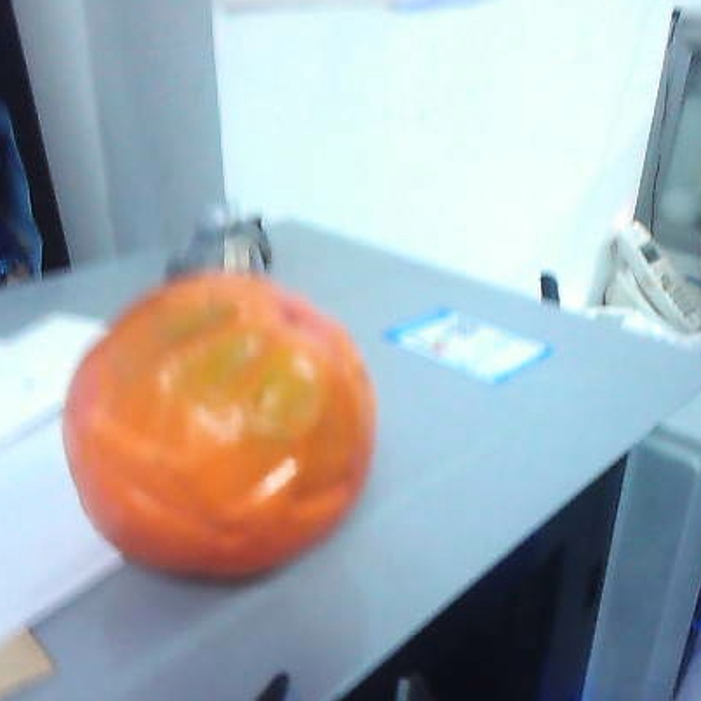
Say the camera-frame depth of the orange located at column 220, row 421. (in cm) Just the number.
17.4
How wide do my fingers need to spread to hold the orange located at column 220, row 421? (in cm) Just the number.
7.2
